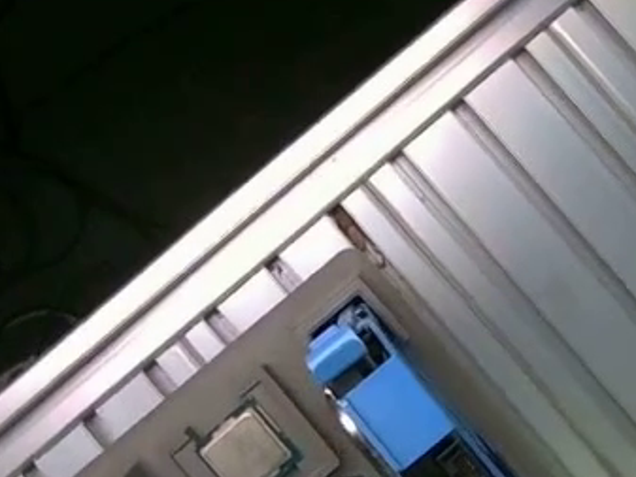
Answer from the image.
Estimate the camera's range to the point at x=495, y=53. A rough figure will do.
0.37 meters from the camera.
Let me know the depth of the point at x=361, y=327. A rough figure will do.
It's 0.22 meters away.
Is it the point at x=257, y=59 or the point at x=585, y=332 that's farther from the camera?
The farther one is the point at x=257, y=59.
Less than 0.9 meters from the camera: is that where the point at x=93, y=304 is? (yes/no)
no
What's the camera depth reading for the point at x=544, y=232? A rough figure will do.
Somewhere near 0.36 meters.
Find the depth of the point at x=251, y=302. A rough figure will do.
I'd estimate 0.37 meters.
Roughly how far is the point at x=93, y=304 from the point at x=544, y=232 in the actual scene? A rough figure will do.
My estimate is 0.98 meters.
